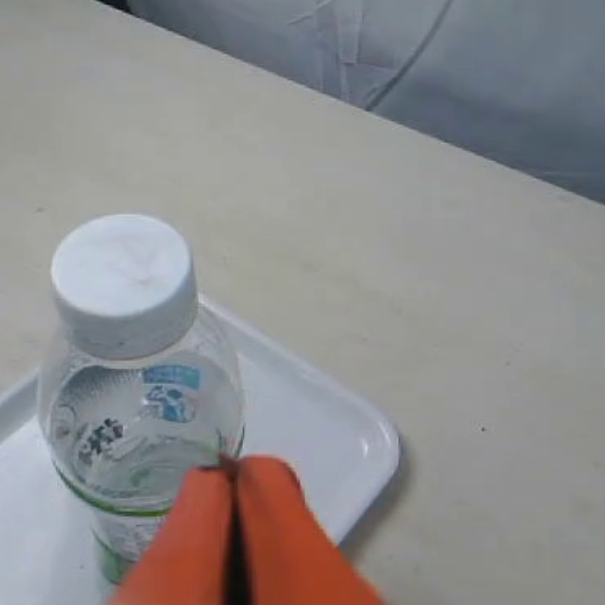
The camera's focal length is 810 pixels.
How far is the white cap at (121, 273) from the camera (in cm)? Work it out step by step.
Physical size ≈ 4.2 cm
Endpoints: (112, 215), (136, 356)
Apparent size = √((136 - 112)² + (356 - 215)²) = 143 px
Distance from the camera = focal length × physical size / apparent size = 810 × 4.2 / 143 = 23.8 cm
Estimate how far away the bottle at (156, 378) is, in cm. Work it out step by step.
Physical size ≈ 7.3 cm
Endpoints: (42, 429), (231, 346)
Apparent size = √((231 - 42)² + (429 - 346)²) = 206 px
Distance from the camera = focal length × physical size / apparent size = 810 × 7.3 / 206 = 28.7 cm
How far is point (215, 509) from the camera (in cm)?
10.0
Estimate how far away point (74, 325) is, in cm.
22.7
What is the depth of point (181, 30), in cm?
84.9
